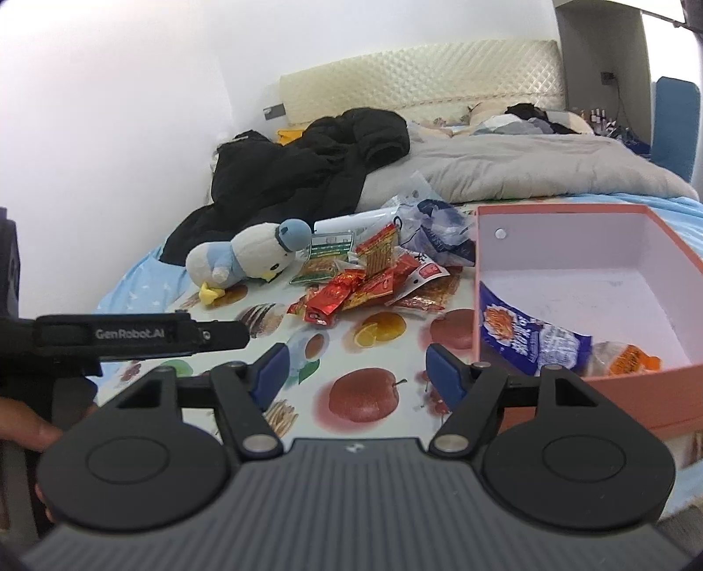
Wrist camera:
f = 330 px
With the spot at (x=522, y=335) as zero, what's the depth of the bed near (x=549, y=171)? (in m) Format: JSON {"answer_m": 0.343}
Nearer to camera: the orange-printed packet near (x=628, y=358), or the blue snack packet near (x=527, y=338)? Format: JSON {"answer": "orange-printed packet"}
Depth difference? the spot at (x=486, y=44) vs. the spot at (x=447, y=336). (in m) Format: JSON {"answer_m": 1.037}
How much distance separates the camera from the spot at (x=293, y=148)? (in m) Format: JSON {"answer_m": 0.816}
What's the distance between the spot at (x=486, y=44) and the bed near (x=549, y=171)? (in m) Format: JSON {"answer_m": 1.362}
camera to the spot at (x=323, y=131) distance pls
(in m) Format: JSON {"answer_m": 0.948}
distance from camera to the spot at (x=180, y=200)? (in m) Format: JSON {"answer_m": 1.632}
